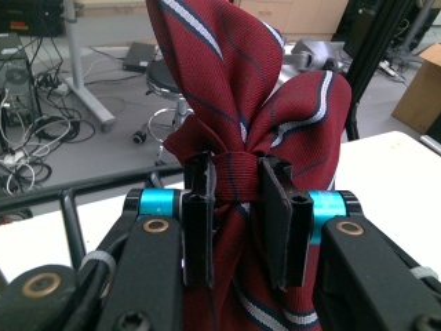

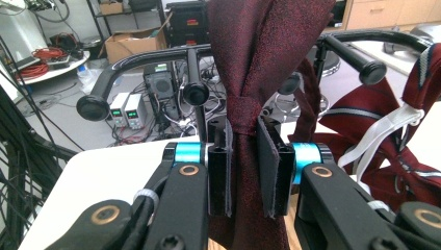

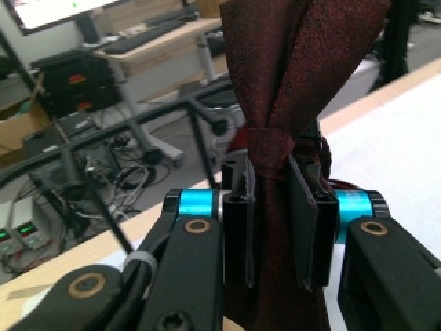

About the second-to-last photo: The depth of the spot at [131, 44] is 2.1 meters.
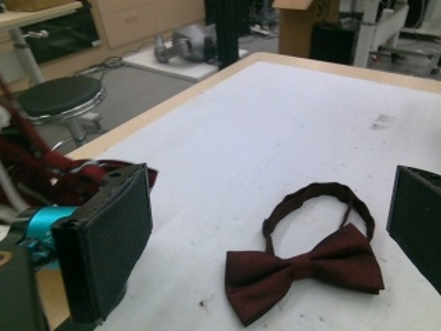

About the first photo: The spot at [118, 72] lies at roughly 2.0 meters from the camera.
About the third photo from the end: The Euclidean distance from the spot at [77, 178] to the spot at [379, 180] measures 0.4 meters.
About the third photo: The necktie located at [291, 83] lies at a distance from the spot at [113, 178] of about 1.7 meters.
